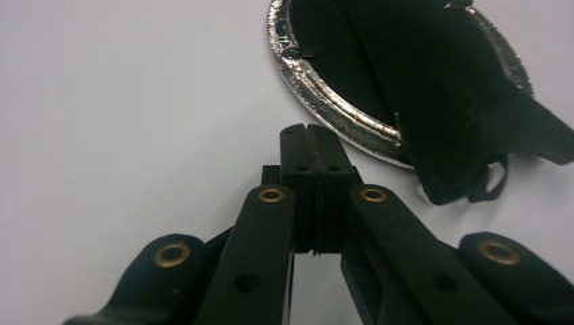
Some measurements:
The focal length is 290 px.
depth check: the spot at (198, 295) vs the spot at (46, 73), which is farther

spot at (46, 73)

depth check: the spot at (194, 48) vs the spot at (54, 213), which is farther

spot at (194, 48)

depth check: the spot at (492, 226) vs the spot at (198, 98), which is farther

spot at (198, 98)

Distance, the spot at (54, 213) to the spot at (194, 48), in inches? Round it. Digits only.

4

